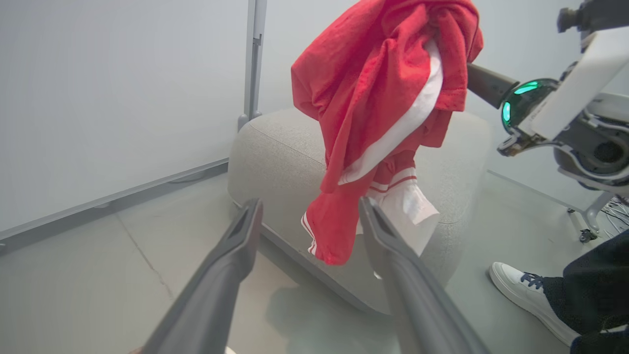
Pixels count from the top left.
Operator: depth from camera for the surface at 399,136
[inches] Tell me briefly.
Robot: The surface at 399,136 sits 7 in from the camera.
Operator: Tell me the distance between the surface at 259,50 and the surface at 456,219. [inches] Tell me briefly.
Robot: The estimated distance from the surface at 456,219 to the surface at 259,50 is 29 in.
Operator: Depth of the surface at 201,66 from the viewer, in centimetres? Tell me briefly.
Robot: Seen from the camera, the surface at 201,66 lies at a depth of 65 cm.
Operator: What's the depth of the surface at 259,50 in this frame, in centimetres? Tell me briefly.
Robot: The estimated depth of the surface at 259,50 from the camera is 78 cm.
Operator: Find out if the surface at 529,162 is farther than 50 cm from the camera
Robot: yep
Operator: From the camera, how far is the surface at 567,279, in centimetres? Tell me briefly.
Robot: The camera is separated from the surface at 567,279 by 54 cm.
